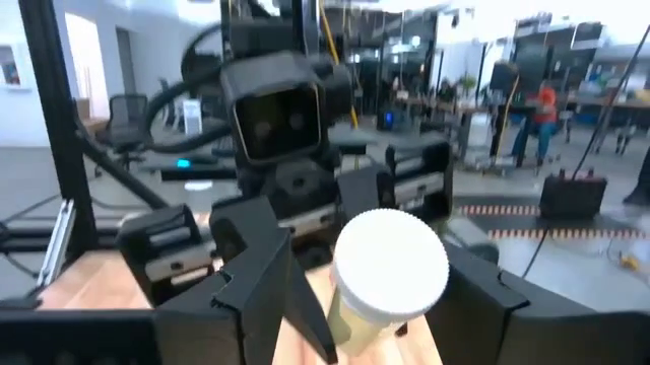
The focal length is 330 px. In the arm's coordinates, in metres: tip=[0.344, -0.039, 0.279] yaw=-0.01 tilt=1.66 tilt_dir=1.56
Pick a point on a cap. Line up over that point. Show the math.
Cap: at (391, 266)
Where the gripper would land: (346, 336)
Gap right in the picture ≈ 0.005 m
Gap up in the picture ≈ -0.032 m, after correcting for the viewing angle (in raw pixels, the point is above the landing spot)
Picture right, in the arm's axes = (cos(yaw), sin(yaw)) = (cos(-0.01), sin(-0.01)) = (1.000, -0.010)
Picture up, in the arm's axes = (-sin(yaw), cos(yaw)) = (0.010, 1.000)
Move = gap right * picture right + gap up * picture up = 0.005 * (1.000, -0.010) + (-0.032) * (0.010, 1.000) = (0.005, -0.032) m
Target = tip + move = (0.344, -0.039) + (0.005, -0.032) = (0.349, -0.071) m
Length of the move = sqrt(0.005^2 + (-0.032)^2) = 0.032 m
Lined up before moving (within 0.02 m)? 0.032 >= 0.02, so no
